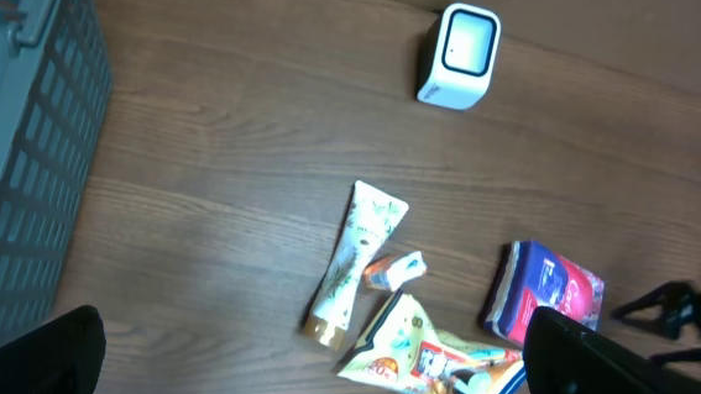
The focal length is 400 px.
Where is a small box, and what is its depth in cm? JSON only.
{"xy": [463, 36], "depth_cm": 54.9}
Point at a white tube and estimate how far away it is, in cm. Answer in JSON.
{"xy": [377, 210], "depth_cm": 52.5}
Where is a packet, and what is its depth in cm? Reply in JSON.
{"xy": [451, 372], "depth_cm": 46.9}
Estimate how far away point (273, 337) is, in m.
0.492
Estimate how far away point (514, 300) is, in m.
0.494
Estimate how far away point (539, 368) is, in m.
0.086
